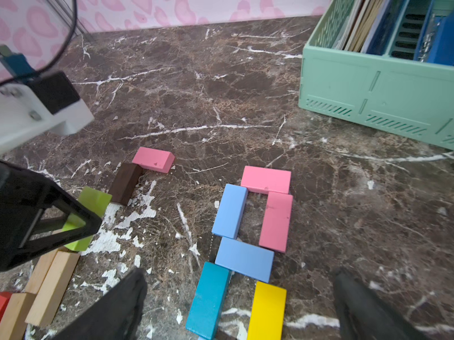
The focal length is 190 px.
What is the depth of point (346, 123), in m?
0.269
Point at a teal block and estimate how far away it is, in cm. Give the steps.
Position in the image: (205, 312)
Edges: (194, 296), (222, 305)
Size in pixels = √((222 - 194)² + (305 - 296)²) = 29 px
True size ≈ 3.1 cm
Distance = focal length × true size / size in pixels = 190 × 3.1 / 29 = 20.3 cm
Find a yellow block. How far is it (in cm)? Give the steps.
Position in the image: (269, 299)
Edges: (251, 310), (283, 314)
Size in pixels = √((283 - 251)² + (314 - 310)²) = 32 px
True size ≈ 3.0 cm
Distance = focal length × true size / size in pixels = 190 × 3.0 / 32 = 17.8 cm
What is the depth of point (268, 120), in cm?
30.0
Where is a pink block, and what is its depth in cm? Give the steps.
Position in the image: (273, 240)
Edges: (263, 219), (289, 224)
Size in pixels = √((289 - 263)² + (224 - 219)²) = 26 px
True size ≈ 2.9 cm
Distance = focal length × true size / size in pixels = 190 × 2.9 / 26 = 21.2 cm
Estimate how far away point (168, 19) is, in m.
0.527
